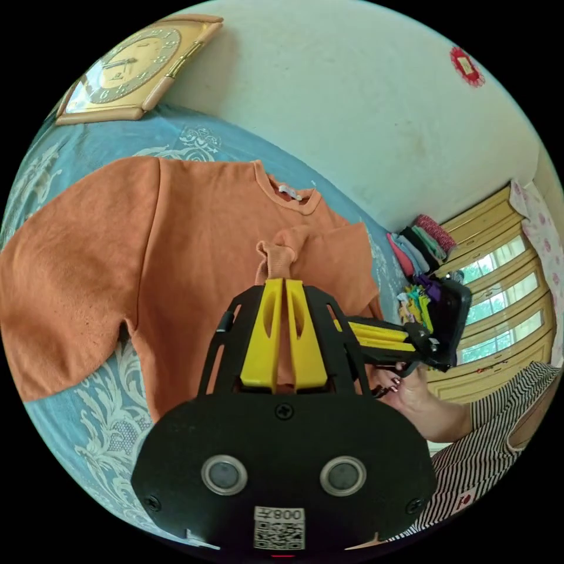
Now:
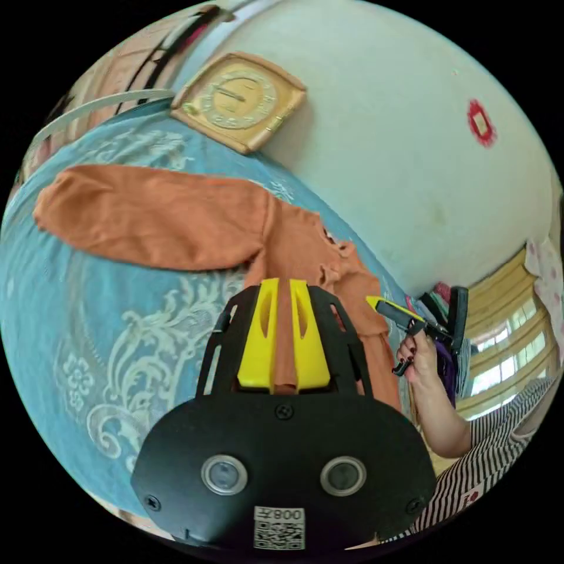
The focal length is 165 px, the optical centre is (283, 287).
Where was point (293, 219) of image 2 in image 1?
[215, 184]
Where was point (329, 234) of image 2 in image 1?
[281, 187]
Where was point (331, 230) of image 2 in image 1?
[282, 178]
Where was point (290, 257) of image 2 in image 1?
[215, 254]
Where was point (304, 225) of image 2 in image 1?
[237, 188]
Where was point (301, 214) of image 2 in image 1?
[230, 172]
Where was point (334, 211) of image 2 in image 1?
[285, 151]
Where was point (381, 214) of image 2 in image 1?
[347, 146]
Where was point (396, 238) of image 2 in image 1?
[369, 172]
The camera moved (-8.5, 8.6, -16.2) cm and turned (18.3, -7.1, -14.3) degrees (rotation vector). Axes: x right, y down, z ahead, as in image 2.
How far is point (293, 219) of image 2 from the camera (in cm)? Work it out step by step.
In image 1: (215, 184)
Lens distortion: too large to triangulate
Estimated depth ≈ 50.4 cm
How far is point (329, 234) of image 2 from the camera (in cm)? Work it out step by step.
In image 1: (281, 187)
Lens distortion: too large to triangulate
Estimated depth ≈ 62.1 cm
